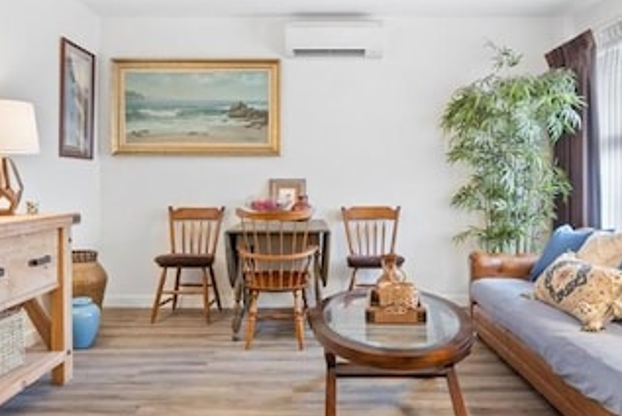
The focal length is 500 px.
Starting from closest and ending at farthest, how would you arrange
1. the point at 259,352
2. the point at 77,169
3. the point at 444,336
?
1. the point at 444,336
2. the point at 259,352
3. the point at 77,169

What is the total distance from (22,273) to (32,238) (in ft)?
0.60

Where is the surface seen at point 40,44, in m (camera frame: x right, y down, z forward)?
(-1.85, -1.13, 3.45)

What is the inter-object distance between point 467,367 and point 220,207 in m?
2.45

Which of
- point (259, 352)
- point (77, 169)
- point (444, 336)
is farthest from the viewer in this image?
point (77, 169)

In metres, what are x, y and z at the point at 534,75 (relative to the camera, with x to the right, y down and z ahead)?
(1.97, -1.17, 4.32)

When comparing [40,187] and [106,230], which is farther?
[106,230]

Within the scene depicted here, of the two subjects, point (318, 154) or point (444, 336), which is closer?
point (444, 336)

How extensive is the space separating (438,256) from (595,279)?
201 centimetres

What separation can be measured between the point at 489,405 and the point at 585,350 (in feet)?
2.09

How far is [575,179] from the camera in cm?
385

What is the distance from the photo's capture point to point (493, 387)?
2702mm

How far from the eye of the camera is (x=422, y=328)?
2.25 meters

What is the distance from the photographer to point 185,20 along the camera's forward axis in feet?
14.3

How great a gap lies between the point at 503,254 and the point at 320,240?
1343mm

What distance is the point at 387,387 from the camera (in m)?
2.70

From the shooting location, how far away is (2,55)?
3.02 meters

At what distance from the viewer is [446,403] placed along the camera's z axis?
2517 millimetres

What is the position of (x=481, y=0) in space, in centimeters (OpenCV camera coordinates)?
(135, -164, 387)

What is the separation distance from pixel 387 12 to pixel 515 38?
1.16m

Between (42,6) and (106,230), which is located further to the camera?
(106,230)

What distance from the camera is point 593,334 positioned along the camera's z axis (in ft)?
7.28

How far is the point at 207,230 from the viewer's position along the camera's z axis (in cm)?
443
